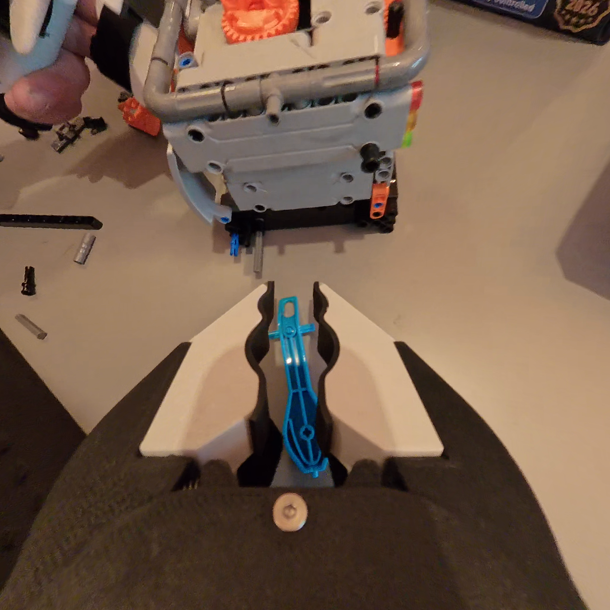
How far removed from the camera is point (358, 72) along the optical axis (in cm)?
9.5

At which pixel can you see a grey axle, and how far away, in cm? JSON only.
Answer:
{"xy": [257, 255], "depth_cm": 19.2}

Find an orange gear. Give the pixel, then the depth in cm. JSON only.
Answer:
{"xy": [255, 9], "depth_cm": 11.2}

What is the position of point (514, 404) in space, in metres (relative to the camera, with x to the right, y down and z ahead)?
(0.104, 0.050, 0.148)

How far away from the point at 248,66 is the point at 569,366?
19.5 cm

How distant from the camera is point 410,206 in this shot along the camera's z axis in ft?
0.624

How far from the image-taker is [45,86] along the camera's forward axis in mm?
172

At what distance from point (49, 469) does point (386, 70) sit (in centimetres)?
24.4

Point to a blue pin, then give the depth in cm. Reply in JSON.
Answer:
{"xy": [234, 245], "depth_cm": 18.9}

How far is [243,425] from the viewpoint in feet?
0.220

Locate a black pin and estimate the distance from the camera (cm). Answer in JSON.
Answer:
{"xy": [27, 280], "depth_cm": 21.2}

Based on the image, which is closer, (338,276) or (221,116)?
(221,116)

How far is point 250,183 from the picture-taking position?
142 mm

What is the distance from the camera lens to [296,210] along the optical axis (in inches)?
6.89

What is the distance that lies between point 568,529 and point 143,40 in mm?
345

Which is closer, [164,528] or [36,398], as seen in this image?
[164,528]

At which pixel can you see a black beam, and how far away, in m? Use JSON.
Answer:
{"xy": [46, 221], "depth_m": 0.226}

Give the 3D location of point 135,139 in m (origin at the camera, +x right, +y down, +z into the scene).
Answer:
(-0.147, -0.144, 0.249)

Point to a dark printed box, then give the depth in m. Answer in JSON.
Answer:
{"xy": [531, 1], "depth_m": 0.209}

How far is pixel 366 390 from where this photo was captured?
7.7 centimetres

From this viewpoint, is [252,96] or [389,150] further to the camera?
[389,150]

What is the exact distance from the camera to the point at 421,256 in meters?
0.179

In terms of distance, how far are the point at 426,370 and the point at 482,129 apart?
0.639 ft
